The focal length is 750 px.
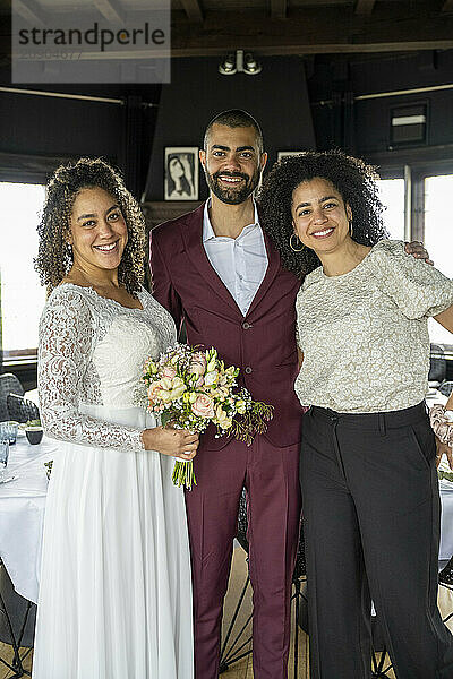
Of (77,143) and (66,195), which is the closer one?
(66,195)

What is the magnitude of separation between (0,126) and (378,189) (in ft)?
18.2

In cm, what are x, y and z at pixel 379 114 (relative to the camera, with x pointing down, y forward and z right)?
(-225, 746, 154)

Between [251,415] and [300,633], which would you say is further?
[300,633]

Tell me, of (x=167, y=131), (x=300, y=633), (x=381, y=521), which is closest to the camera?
(x=381, y=521)

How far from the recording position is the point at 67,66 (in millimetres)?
7559

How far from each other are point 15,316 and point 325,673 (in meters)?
5.70

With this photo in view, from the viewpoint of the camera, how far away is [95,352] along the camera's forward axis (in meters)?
2.24

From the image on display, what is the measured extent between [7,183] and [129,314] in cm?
543

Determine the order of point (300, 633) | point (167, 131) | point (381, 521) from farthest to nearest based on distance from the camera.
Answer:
point (167, 131), point (300, 633), point (381, 521)

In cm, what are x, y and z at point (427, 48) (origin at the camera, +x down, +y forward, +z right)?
(-247, 632, 171)

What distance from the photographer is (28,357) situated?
7516 mm

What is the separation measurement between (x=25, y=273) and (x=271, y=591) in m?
5.54

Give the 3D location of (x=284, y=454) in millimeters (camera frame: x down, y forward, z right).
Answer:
(387, 2510, 196)

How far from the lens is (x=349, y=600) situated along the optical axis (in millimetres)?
2348

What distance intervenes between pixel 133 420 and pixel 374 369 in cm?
75

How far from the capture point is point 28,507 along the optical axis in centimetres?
272

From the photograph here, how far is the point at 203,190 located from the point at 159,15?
68.6 inches

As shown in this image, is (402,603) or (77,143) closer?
(402,603)

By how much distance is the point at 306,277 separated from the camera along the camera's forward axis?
98.7 inches

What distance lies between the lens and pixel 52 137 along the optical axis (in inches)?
295

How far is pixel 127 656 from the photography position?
7.54 feet

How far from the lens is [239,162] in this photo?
2.69 meters
